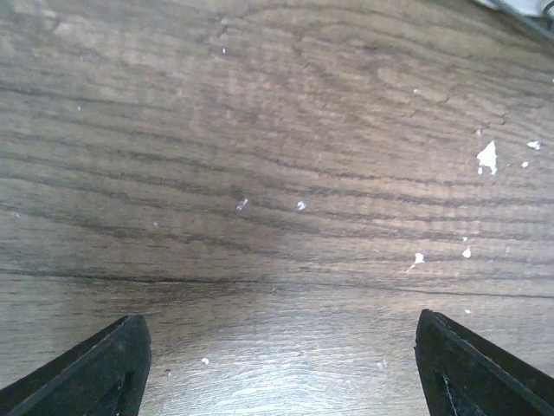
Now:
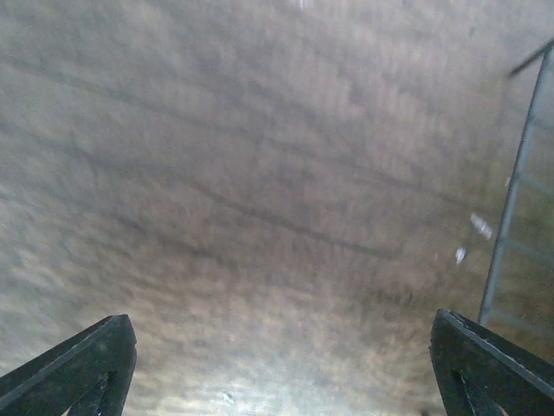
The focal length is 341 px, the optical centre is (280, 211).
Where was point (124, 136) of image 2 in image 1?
out of view
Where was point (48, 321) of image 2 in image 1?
out of view
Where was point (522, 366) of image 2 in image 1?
on the gripper
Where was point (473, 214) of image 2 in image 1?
out of view
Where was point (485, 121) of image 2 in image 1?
out of view
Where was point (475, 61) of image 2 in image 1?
out of view
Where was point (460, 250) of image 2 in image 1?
out of view
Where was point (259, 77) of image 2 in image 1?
out of view
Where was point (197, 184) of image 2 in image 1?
out of view
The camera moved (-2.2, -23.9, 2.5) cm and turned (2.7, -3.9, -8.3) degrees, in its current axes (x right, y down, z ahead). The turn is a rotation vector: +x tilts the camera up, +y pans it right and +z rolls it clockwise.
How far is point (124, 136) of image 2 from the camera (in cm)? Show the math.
Match in image 1: out of view, so can't triangulate
Depth by eye ≈ 11.6 cm
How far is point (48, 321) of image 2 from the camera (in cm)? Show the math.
Match in image 1: out of view, so can't triangulate
Depth by eye ≈ 10.5 cm
